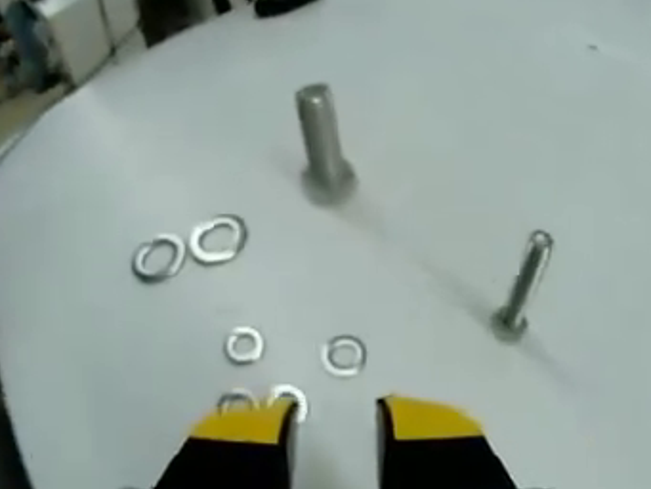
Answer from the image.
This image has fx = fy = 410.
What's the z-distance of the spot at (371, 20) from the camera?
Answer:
around 431 millimetres
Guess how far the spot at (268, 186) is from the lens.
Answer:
around 254 millimetres
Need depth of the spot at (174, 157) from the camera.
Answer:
around 295 millimetres
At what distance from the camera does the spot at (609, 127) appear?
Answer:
around 248 millimetres
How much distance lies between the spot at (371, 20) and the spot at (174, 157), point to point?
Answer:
around 298 millimetres
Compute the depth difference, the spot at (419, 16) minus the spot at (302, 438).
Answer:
around 272 millimetres
